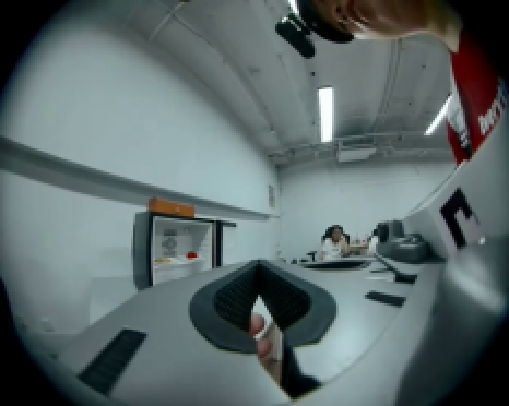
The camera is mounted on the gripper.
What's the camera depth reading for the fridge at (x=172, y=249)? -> 0.67 m
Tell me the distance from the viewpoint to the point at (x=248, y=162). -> 2.19 m
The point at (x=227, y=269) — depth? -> 0.09 m
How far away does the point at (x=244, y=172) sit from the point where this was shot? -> 2.02 m
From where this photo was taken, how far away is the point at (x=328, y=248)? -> 1.74 m
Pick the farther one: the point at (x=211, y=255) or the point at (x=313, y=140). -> the point at (x=313, y=140)
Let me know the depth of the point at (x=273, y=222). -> 3.12 m
